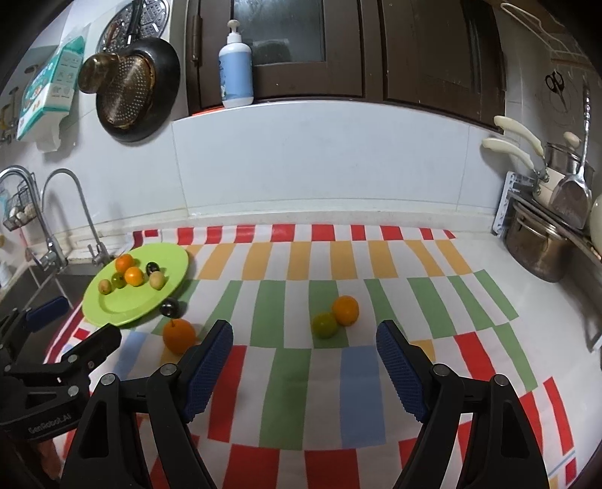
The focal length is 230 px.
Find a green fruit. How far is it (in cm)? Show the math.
Position in the image: (324, 326)
Edges: (311, 330), (336, 321)
Size in pixels = √((336 − 311)² + (330 − 321)²) = 27 px
Actual size ≈ 2.8 cm
Depth = focal length × actual size / size in pixels = 230 × 2.8 / 27 = 23.9 cm
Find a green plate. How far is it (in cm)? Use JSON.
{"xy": [126, 304], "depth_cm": 27.4}
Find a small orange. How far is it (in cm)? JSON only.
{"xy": [134, 277], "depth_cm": 30.0}
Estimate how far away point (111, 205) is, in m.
0.416
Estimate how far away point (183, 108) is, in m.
0.349
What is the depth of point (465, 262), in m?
0.343
